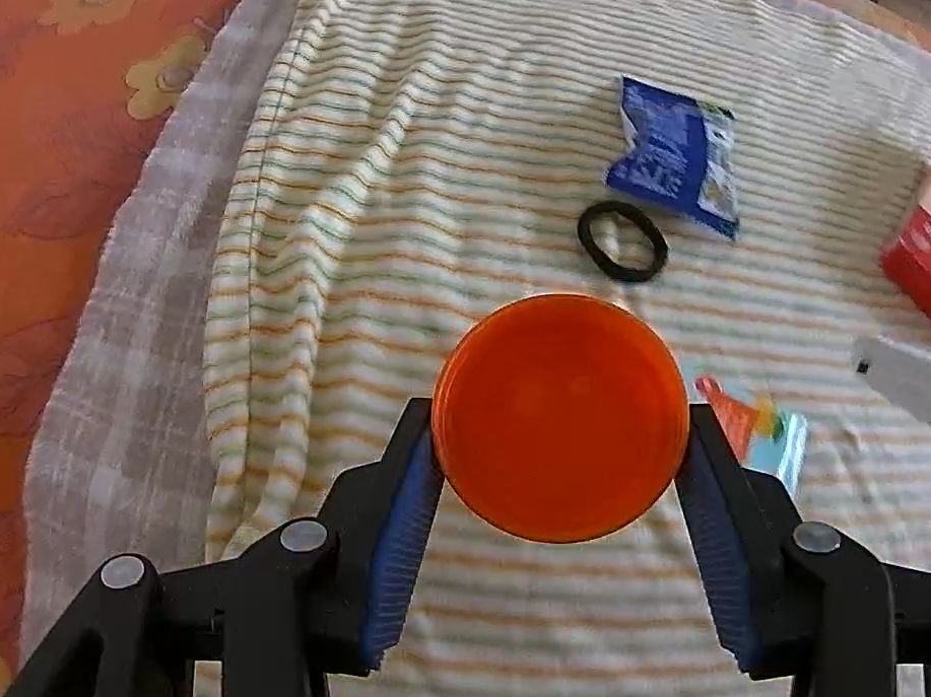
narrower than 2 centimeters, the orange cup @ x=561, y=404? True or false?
False.
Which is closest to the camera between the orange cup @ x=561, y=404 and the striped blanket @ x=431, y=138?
The orange cup.
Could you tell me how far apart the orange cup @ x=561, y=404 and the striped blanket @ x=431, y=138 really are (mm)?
Roughly 193 millimeters.
